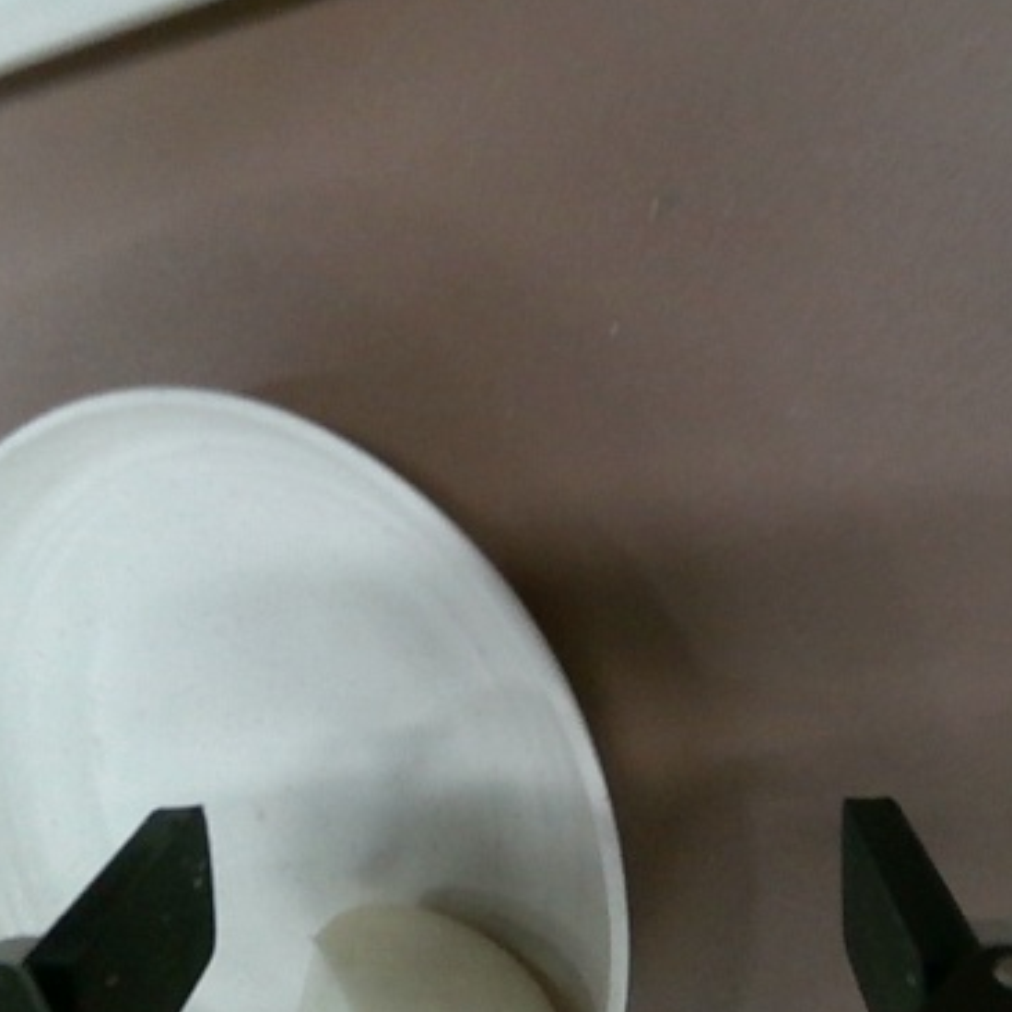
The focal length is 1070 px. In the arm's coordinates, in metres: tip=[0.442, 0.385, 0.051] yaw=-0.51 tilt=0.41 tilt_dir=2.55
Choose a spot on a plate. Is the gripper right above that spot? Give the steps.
Plate: at (178, 601)
Going straight down, the gripper lands at: (639, 719)
Gap right in the image ≈ -0.101 m
Gap up in the image ≈ 0.018 m
Image right, in the arm's axes = (cos(yaw), sin(yaw)) = (cos(-0.51), sin(-0.51)) = (0.873, -0.488)
Image up, in the arm's axes = (-sin(yaw), cos(yaw)) = (0.488, 0.873)
Move = gap right × image right + gap up × image up = -0.101 × (0.873, -0.488) + 0.018 × (0.488, 0.873) = (-0.079, 0.065) m
New position = tip + move = (0.442, 0.385) + (-0.079, 0.065) = (0.363, 0.450) m
Distance to move = √((-0.079)² + 0.065²) = 0.102 m
Lined up (within 0.02 m)? 0.102 ≥ 0.02, so no
